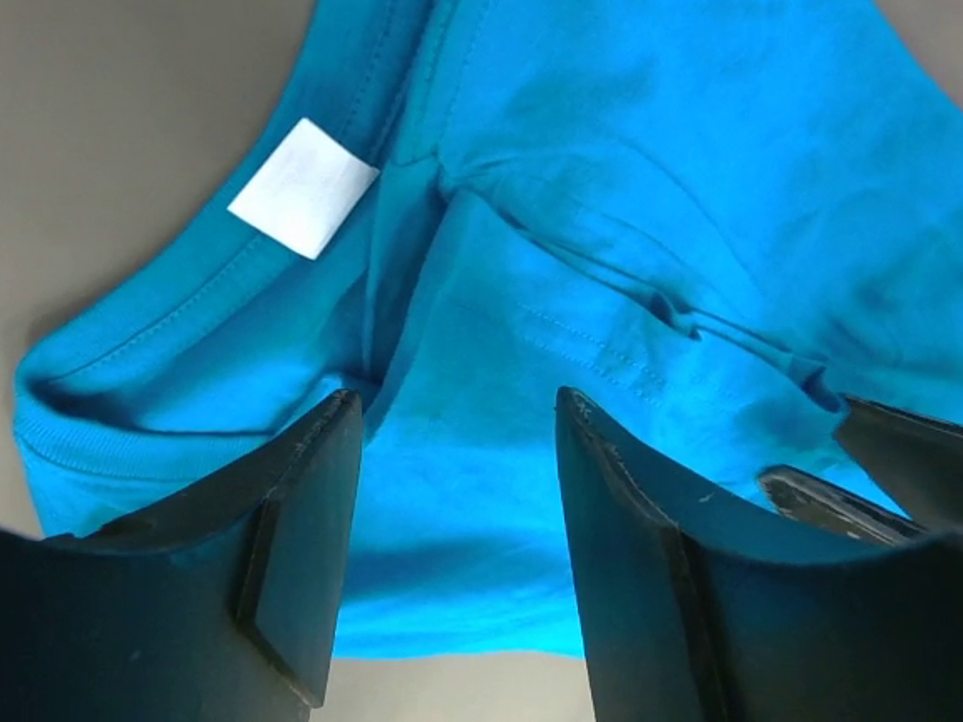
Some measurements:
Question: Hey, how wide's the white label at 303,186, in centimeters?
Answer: About 2 centimeters.

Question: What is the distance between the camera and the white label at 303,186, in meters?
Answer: I'd estimate 0.14 meters.

